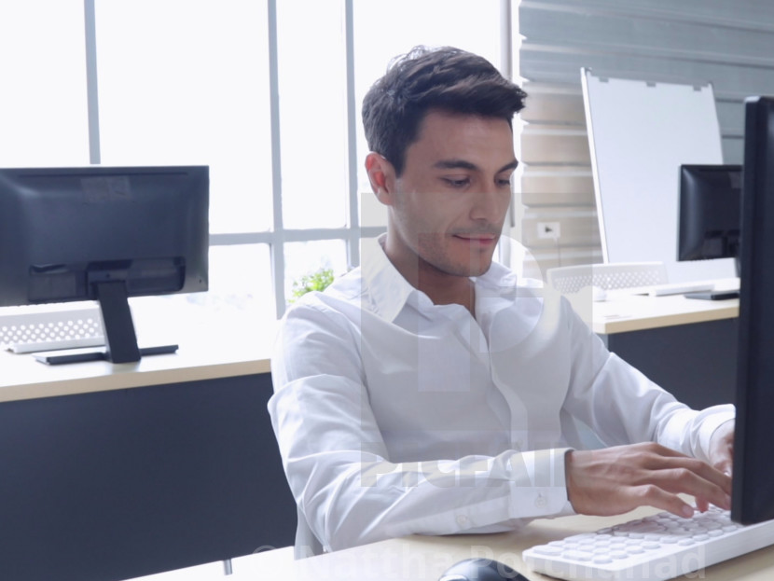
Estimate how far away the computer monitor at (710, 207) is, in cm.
347.7
